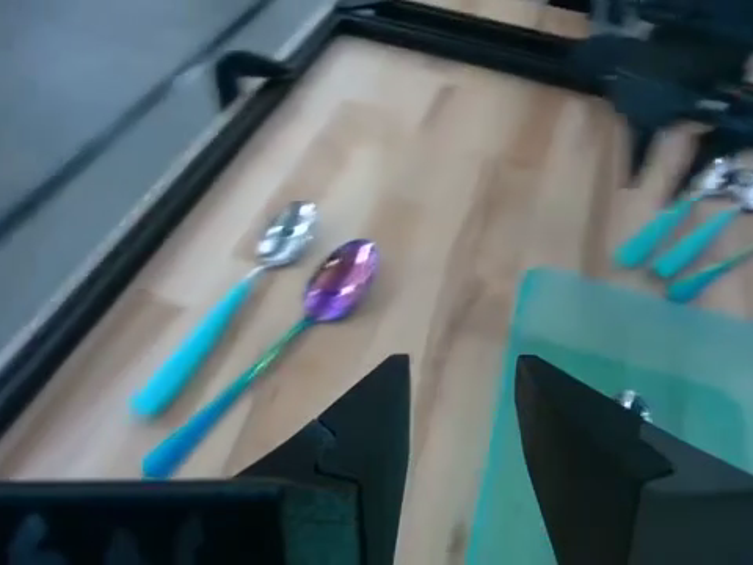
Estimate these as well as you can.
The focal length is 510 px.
Is the straight-line distance from the robot's fingertips to the silver-headed spoon at <286, 236> more than 0.5 meters? Format: JSON -> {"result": false}
Are the robot's fingers to the left of the purple-headed spoon at <339, 281>? Format: JSON -> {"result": false}
